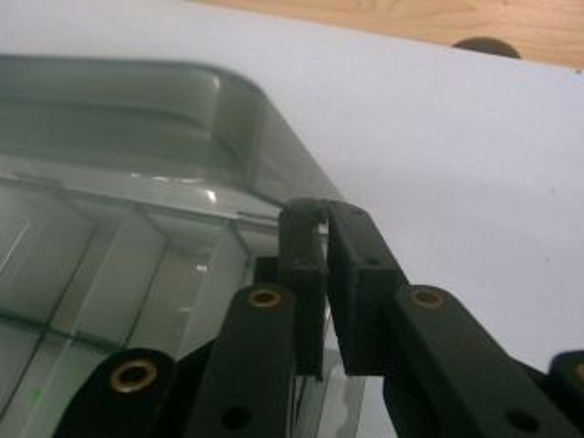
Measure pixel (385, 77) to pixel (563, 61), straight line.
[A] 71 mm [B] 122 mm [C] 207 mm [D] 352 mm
B
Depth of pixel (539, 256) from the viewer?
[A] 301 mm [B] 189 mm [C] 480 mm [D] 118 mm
B
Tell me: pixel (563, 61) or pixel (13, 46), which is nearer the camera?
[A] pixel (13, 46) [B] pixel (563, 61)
B
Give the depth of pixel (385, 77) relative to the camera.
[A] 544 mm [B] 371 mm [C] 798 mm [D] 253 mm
D
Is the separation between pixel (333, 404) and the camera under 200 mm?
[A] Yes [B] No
A
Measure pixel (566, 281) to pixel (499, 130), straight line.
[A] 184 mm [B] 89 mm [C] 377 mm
B
